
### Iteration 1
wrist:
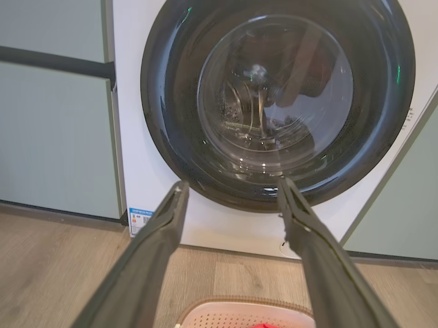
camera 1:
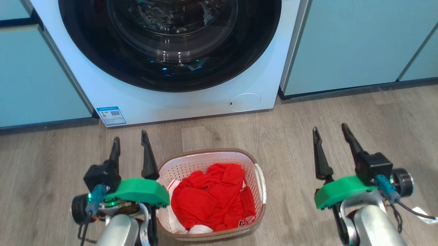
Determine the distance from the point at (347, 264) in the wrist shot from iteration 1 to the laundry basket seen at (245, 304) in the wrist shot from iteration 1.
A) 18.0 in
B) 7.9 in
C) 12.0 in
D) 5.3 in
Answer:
A

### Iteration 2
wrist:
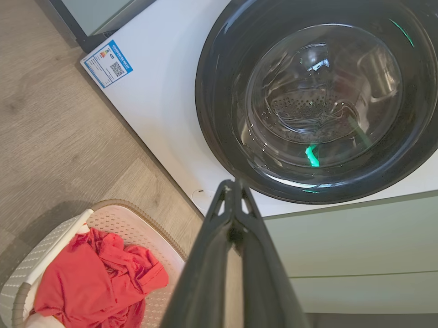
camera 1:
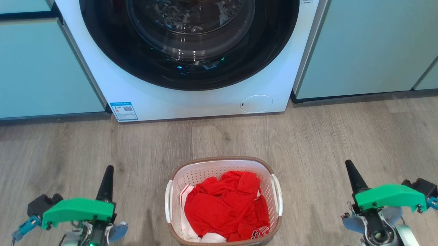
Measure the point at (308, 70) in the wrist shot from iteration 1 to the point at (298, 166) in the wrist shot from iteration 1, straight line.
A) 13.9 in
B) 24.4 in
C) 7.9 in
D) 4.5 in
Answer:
C
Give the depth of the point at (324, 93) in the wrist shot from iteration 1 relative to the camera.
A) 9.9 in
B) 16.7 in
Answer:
B
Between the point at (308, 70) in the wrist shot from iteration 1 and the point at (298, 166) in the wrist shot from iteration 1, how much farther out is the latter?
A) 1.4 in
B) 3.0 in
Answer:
B
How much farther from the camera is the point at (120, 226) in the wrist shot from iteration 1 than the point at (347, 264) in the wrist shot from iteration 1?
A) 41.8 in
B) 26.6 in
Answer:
B
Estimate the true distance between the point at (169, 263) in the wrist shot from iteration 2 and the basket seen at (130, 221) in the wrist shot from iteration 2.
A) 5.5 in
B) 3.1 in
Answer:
A
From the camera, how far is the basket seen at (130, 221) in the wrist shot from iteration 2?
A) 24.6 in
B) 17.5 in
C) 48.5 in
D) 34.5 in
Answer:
B
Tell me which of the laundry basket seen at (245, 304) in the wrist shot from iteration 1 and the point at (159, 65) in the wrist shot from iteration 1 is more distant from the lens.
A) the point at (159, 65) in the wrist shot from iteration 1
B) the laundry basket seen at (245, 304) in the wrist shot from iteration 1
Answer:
B
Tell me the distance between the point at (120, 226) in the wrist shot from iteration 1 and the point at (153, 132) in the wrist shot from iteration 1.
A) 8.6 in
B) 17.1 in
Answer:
B
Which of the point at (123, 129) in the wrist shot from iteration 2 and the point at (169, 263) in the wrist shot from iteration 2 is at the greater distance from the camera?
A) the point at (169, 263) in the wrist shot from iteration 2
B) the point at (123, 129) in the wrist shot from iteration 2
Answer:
B
